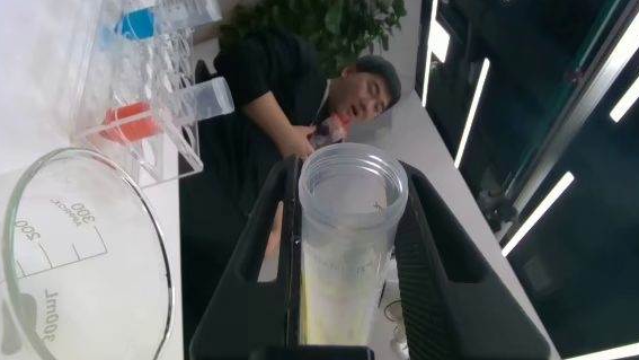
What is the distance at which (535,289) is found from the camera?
5288 mm

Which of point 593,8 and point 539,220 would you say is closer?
point 593,8

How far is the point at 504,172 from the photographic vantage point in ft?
17.514

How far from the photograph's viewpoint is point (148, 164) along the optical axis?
38.1 centimetres

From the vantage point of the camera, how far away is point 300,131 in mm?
1082

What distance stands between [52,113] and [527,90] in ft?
16.785

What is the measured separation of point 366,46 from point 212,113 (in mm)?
3121

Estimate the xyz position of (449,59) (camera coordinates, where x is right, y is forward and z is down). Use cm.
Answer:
(213.1, 604.6, -197.9)

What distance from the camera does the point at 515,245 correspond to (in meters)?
5.403

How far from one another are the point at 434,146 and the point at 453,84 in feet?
9.565

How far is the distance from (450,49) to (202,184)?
19.430ft

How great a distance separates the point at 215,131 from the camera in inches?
38.49

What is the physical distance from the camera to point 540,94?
4299 mm

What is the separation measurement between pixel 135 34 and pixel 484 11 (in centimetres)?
550.2

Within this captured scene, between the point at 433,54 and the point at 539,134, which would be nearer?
the point at 539,134

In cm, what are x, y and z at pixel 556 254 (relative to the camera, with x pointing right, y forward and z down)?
(306.9, 470.3, 96.5)

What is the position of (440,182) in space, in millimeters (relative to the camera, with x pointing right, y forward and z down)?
(1151, 3496, 23)

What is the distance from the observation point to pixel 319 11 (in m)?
2.831

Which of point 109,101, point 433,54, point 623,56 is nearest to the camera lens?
point 109,101

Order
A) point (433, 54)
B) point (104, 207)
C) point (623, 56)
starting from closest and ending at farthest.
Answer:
point (104, 207) < point (623, 56) < point (433, 54)

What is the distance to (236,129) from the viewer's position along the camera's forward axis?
100.7cm

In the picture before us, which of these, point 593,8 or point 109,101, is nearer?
point 109,101

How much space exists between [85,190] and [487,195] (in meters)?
5.351
